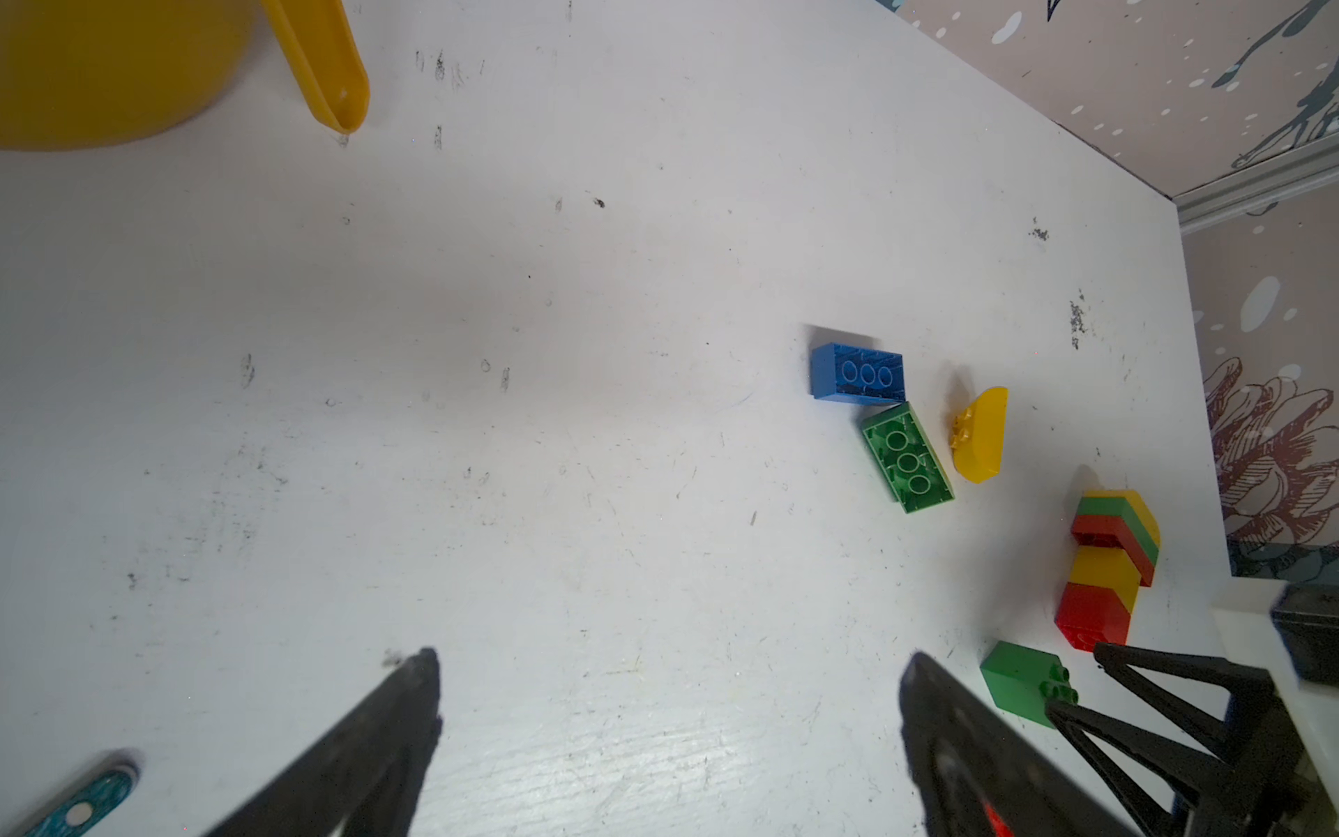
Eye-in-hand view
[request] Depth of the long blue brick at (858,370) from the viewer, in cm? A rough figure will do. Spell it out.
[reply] Thirty centimetres.
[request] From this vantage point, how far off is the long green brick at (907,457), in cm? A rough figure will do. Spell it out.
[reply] Thirty-two centimetres.
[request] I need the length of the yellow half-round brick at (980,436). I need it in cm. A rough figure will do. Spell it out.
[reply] Six centimetres.
